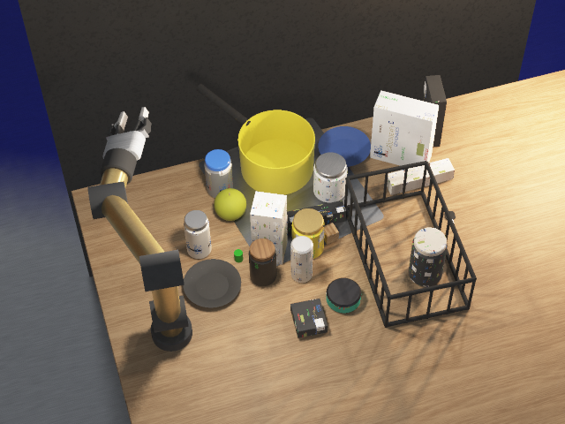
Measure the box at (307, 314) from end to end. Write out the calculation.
True size ≈ 8.5 cm
Opposite edges: (305, 301), (312, 335)
Size in the image = √((312 - 305)² + (335 - 301)²) = 35 px
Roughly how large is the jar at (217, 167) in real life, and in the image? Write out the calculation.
True size ≈ 10.9 cm
Opposite edges: (216, 149), (220, 190)
Size in the image = √((220 - 216)² + (190 - 149)²) = 41 px
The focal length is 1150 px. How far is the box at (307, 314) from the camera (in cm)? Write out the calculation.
Distance from the camera = focal length · true size / size in the image = 1150 · 8.5 / 35 = 279.3 cm
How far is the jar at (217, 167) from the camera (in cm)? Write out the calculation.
Distance from the camera = focal length · true size / size in the image = 1150 · 10.9 / 41 = 305.7 cm
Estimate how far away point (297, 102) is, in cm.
349.4
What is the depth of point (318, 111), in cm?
356.0
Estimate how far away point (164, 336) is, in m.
2.711
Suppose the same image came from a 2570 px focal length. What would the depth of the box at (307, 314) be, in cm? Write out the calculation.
Distance from the camera = focal length · true size / size in the image = 2570 · 8.5 / 35 = 624.1 cm
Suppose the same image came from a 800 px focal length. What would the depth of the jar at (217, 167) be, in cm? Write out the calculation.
Distance from the camera = focal length · true size / size in the image = 800 · 10.9 / 41 = 212.7 cm
